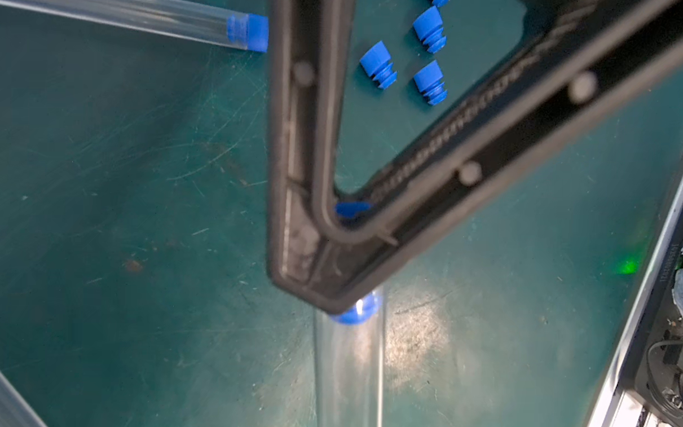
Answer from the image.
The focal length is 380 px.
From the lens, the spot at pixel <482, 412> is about 9 in away.
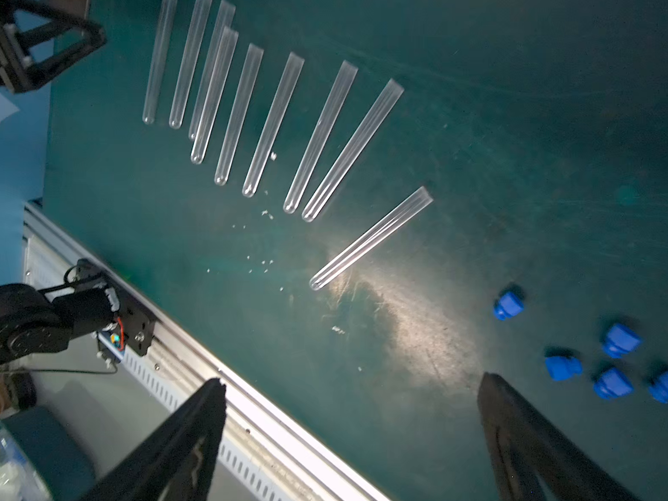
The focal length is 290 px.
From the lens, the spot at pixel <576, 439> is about 9 in away.
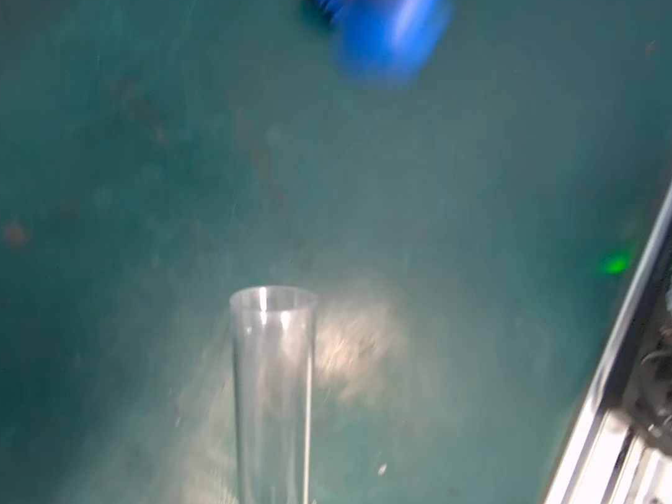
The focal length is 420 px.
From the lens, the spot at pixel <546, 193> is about 11 in away.
